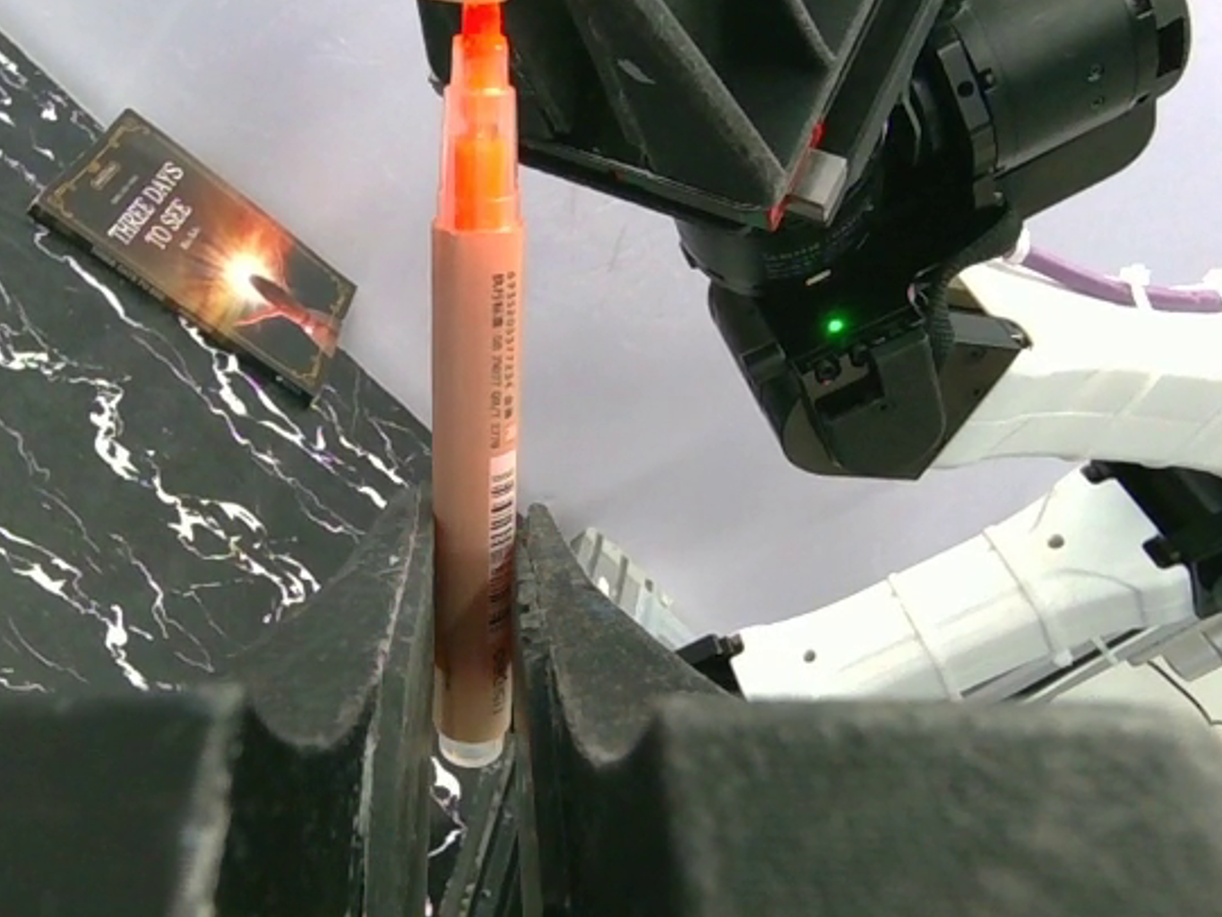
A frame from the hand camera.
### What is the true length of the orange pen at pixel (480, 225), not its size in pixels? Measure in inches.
around 3.7 inches

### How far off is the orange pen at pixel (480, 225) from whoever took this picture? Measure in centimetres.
10.8 centimetres.

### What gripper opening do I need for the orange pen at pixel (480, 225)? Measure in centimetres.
I'd say 1.0 centimetres.

